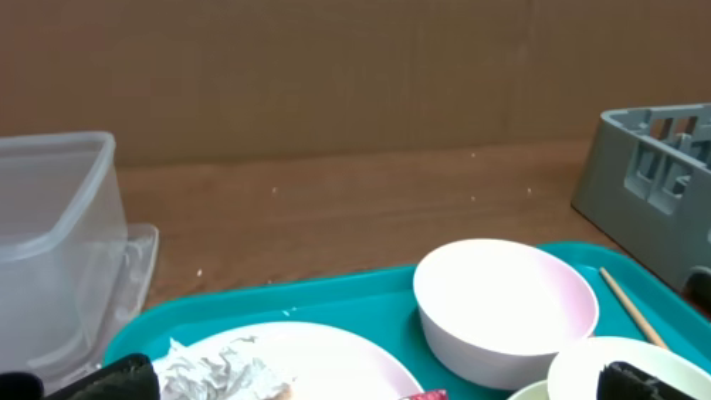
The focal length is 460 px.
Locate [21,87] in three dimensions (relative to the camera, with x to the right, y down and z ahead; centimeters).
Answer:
(-37.0, -12.5, 53.2)

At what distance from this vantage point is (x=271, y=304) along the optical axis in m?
0.354

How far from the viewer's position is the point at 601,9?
0.594 meters

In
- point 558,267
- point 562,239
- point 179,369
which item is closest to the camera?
point 179,369

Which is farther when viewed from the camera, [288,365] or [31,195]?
[31,195]

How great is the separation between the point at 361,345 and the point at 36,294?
0.193 meters

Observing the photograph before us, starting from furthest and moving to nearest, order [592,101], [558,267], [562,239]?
[592,101]
[562,239]
[558,267]

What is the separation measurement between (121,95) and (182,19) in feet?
0.381

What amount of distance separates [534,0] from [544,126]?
0.174 m

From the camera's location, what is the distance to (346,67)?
0.576 m

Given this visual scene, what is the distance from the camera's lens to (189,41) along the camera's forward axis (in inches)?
21.13

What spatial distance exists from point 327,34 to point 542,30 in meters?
0.281

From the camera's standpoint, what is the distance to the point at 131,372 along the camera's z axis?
88 mm

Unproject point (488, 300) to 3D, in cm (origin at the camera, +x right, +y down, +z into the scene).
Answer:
(10.4, 7.8, 35.1)

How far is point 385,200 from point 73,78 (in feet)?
1.238

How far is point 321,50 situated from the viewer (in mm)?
563

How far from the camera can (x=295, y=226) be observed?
1.532 feet

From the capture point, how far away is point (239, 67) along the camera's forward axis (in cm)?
55.7

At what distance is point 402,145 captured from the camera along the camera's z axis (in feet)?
2.087

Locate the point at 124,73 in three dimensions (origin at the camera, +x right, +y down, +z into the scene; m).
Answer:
(-0.262, -0.144, 0.541)

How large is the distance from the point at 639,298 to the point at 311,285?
0.874 ft

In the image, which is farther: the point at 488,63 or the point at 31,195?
the point at 488,63

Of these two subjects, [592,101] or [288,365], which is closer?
[288,365]
